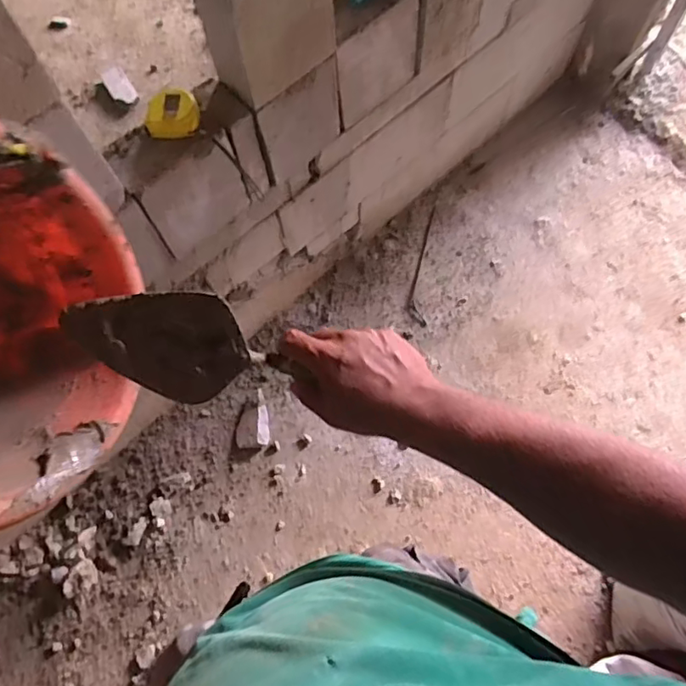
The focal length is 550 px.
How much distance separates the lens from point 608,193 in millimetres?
1539

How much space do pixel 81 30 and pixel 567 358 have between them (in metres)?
1.89

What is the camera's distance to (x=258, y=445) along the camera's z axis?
1.33 meters

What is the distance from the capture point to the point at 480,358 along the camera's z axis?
4.572ft

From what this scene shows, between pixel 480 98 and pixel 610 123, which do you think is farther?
pixel 610 123

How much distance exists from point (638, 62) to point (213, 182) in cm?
137.5

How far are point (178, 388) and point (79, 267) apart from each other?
0.477ft

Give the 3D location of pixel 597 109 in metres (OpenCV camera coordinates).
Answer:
(0.740, -0.678, 1.599)

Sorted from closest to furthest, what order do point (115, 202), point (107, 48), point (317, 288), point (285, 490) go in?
point (115, 202) < point (285, 490) < point (317, 288) < point (107, 48)

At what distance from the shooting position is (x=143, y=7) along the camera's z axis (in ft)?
6.15

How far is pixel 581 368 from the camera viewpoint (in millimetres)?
1358

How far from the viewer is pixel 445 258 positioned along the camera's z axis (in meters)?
1.50

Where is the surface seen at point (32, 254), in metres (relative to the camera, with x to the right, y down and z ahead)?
(-0.275, -0.079, 0.487)

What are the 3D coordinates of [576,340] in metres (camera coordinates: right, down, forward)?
(0.596, -0.005, 1.401)

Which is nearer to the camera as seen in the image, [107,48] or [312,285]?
[312,285]

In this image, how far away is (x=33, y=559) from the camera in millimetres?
1260

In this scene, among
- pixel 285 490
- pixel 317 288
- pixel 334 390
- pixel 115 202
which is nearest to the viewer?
pixel 334 390

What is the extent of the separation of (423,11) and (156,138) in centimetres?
54.0

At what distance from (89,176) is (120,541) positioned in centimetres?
90.0

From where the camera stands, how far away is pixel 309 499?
1.30m

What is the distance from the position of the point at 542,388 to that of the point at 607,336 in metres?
0.23

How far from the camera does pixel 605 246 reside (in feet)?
4.86

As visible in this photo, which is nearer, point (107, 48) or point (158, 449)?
point (158, 449)
